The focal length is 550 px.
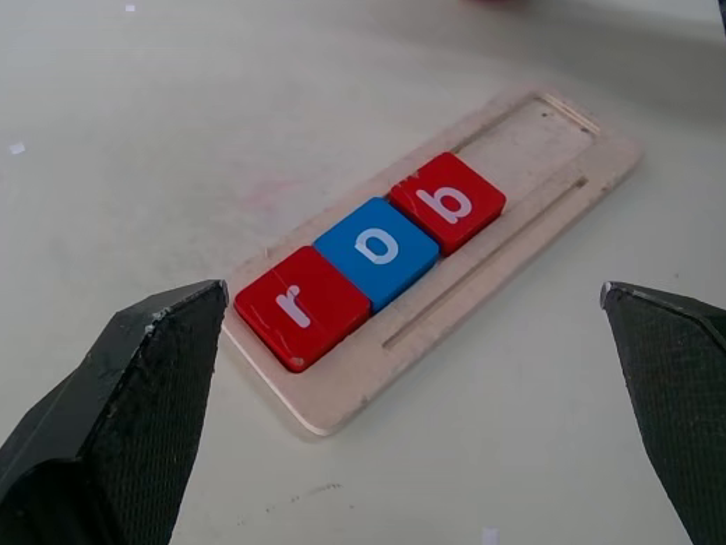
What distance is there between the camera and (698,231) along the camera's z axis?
209 mm

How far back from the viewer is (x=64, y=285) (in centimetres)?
18.0

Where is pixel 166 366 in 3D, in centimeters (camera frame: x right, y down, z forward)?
(-2.7, 1.3, 7.5)

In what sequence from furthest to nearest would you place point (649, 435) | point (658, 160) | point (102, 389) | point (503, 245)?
point (658, 160)
point (503, 245)
point (649, 435)
point (102, 389)

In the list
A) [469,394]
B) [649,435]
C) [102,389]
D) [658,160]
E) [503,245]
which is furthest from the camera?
[658,160]

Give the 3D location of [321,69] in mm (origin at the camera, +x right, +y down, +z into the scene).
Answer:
(-18, -90, 242)

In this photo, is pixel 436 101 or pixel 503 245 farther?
pixel 436 101

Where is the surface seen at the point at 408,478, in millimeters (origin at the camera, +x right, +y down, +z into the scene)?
(13, 58, 156)

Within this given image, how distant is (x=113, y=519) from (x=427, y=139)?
18.9 cm

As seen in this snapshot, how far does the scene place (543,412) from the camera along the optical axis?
0.551 feet

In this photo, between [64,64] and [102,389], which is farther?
[64,64]

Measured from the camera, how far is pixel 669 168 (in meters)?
0.225

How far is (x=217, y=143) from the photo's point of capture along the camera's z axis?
21.7 centimetres

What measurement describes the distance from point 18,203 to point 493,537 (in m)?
0.191

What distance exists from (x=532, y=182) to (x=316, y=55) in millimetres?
113

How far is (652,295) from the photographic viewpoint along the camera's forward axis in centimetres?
8.8

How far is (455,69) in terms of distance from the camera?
9.70 inches

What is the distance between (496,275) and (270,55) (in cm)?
14.3

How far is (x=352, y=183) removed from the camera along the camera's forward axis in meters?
0.210

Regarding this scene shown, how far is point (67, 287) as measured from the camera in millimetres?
180

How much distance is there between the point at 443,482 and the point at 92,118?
189 mm

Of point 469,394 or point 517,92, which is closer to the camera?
point 469,394
